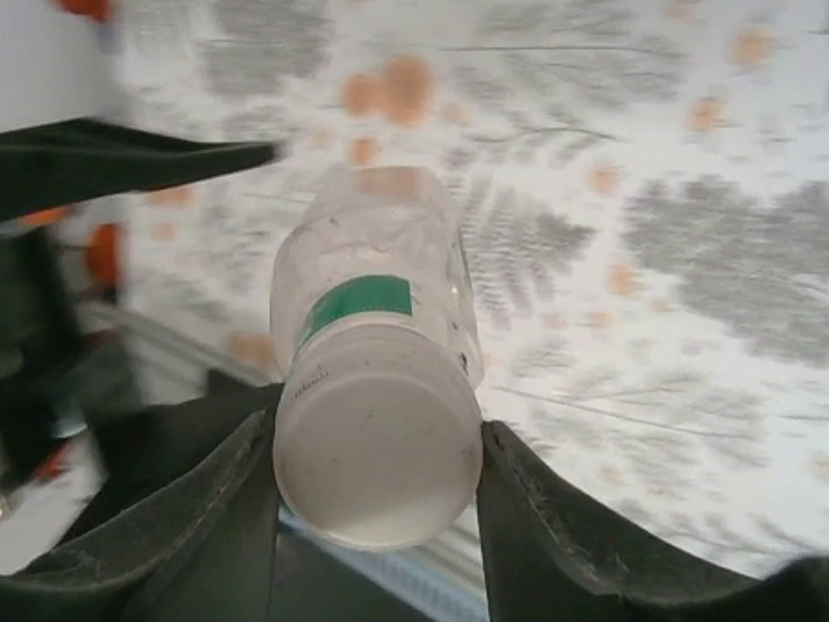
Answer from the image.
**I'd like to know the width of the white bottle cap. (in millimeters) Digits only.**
38

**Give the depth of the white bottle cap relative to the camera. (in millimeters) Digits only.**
133

